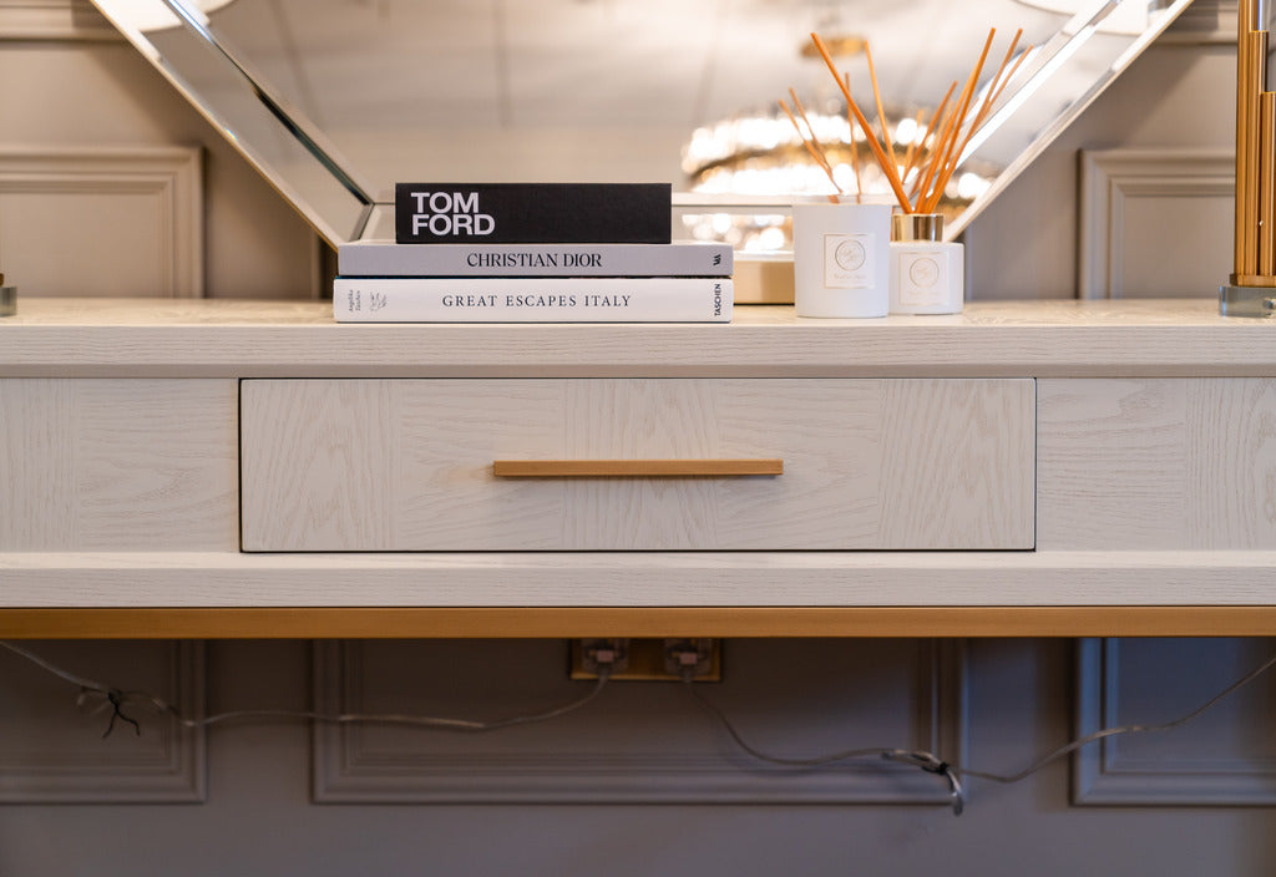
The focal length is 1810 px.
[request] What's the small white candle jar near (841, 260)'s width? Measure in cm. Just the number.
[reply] 7
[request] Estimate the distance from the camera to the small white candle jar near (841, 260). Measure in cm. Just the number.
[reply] 140
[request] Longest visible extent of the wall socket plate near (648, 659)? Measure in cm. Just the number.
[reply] 14
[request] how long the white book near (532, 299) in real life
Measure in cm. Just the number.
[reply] 29
